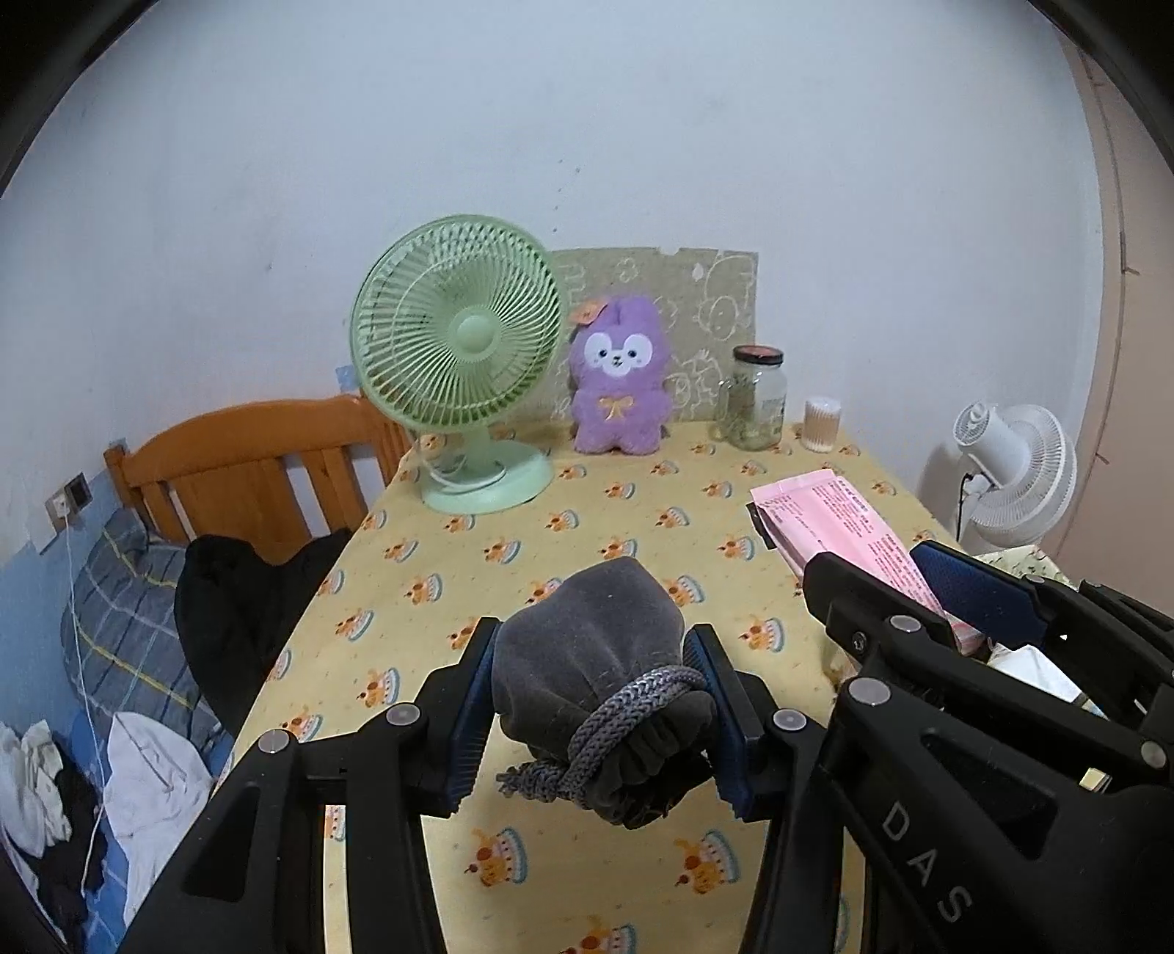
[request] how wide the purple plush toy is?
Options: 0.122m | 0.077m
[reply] 0.122m
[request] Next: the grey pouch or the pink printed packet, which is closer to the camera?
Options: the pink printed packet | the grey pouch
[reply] the grey pouch
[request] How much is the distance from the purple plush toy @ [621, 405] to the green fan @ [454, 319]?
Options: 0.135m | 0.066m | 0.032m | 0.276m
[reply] 0.276m
